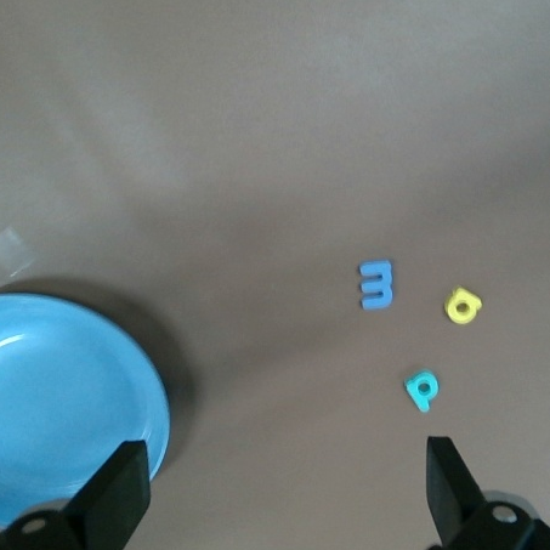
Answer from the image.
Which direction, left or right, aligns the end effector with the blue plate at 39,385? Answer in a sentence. To line up with the blue plate at 39,385, the gripper must shift left.
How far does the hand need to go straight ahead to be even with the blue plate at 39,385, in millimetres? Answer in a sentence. The fingertips would draw level with the blue plate at 39,385 after a forward move of 193 millimetres.
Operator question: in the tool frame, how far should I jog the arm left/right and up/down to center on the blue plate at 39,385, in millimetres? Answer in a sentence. The alignment correction needed for the blue plate at 39,385 in the gripper frame is 206 millimetres left and 44 millimetres down.
